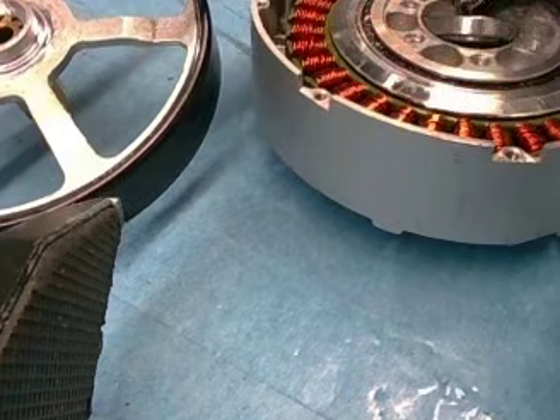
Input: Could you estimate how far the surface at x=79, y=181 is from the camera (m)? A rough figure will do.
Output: The depth is 0.12 m.
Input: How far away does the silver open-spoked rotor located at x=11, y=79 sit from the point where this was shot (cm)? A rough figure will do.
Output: 13 cm, roughly.
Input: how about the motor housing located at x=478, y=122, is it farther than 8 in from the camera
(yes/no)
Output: No
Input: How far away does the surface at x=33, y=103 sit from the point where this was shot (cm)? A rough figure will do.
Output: The depth is 13 cm.
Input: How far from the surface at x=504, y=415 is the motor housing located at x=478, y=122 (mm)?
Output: Approximately 51 mm.
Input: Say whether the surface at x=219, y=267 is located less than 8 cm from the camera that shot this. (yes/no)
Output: No
